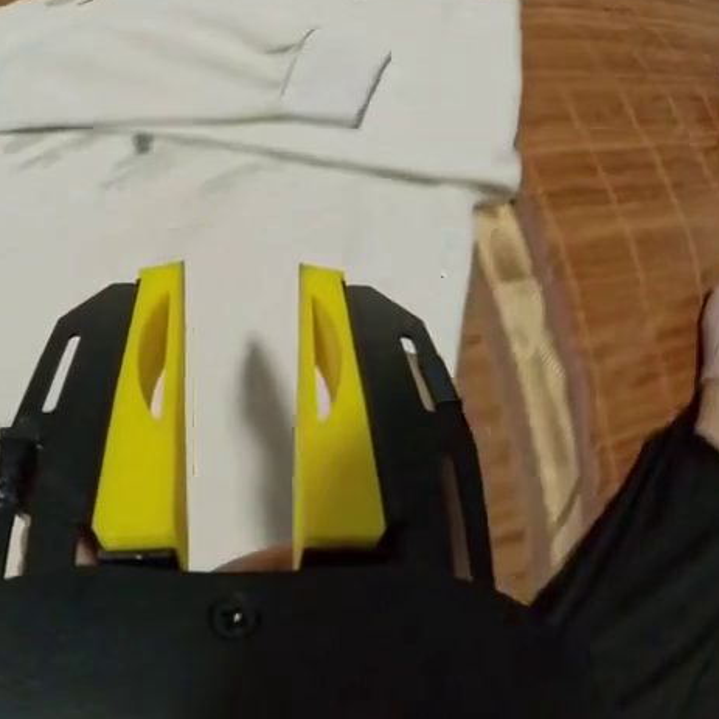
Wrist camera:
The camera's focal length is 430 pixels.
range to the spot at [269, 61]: 34 cm
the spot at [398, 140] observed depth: 33 cm
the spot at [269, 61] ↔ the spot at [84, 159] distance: 20 cm
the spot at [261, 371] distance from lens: 29 cm
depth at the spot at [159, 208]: 31 cm
